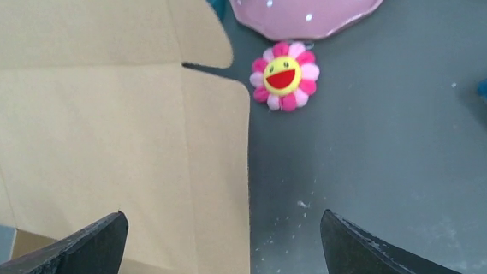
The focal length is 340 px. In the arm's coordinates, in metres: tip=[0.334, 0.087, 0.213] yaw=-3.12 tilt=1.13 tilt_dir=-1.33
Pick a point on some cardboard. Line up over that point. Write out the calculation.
Cardboard: pixel (86, 123)
Spot straight below the gripper: (309, 234)
Offset right in the image ≈ -0.158 m
Offset up in the image ≈ 0.088 m
Image right, in the arm's axes = (cos(yaw), sin(yaw)) = (cos(-3.12), sin(-3.12)) = (-1.000, -0.022)
Image up, in the arm's axes = (-sin(yaw), cos(yaw)) = (0.022, -1.000)
Move = offset right * image right + offset up * image up = -0.158 * (-1.000, -0.022) + 0.088 * (0.022, -1.000) = (0.160, -0.085) m
Target = tip + move = (0.334, 0.087) + (0.160, -0.085) = (0.494, 0.002) m
Distance to move = sqrt(0.160^2 + (-0.085)^2) = 0.181 m
Lined up already (within 0.02 m)? 0.181 >= 0.02, so no
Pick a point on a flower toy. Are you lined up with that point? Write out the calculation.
Flower toy: pixel (284, 76)
Spot straight below the gripper: (309, 234)
Offset right in the image ≈ -0.015 m
Offset up in the image ≈ 0.156 m
Image right, in the arm's axes = (cos(yaw), sin(yaw)) = (cos(-3.12), sin(-3.12)) = (-1.000, -0.022)
Image up, in the arm's axes = (-sin(yaw), cos(yaw)) = (0.022, -1.000)
Move = offset right * image right + offset up * image up = -0.015 * (-1.000, -0.022) + 0.156 * (0.022, -1.000) = (0.018, -0.156) m
Target = tip + move = (0.334, 0.087) + (0.018, -0.156) = (0.352, -0.069) m
Distance to move = sqrt(0.018^2 + (-0.156)^2) = 0.157 m
Lined up (within 0.02 m)? 0.157 >= 0.02, so no
